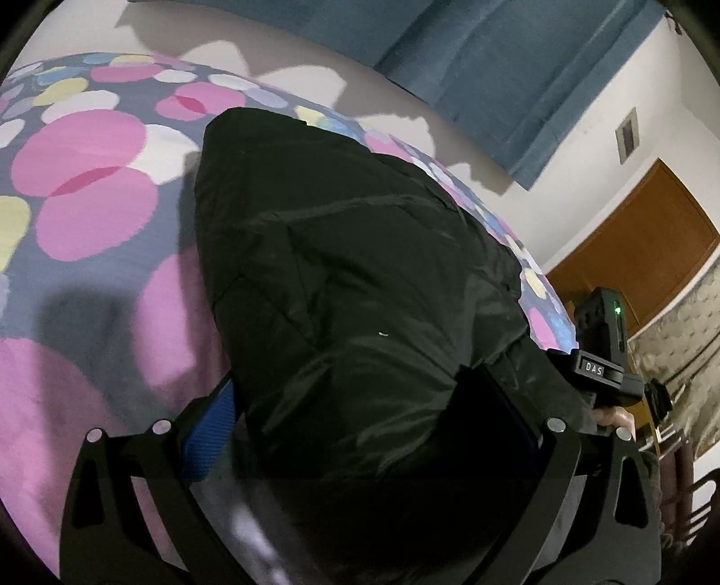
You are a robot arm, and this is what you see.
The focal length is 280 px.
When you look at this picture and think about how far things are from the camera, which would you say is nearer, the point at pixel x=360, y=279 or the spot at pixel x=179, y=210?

The point at pixel x=360, y=279

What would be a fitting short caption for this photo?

Gripper over dark fabric on a bed

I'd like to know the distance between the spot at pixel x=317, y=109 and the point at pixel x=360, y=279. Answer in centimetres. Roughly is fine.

52 cm

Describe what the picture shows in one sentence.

A wrist or hand-held camera looks past black gripper jaws at a bulky dark fabric item lying on a surface covered with a circle-patterned cloth, with a curtain and a brown door in the background.

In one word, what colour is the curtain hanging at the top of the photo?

Blue

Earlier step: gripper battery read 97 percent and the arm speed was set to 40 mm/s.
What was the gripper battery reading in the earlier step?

97 percent

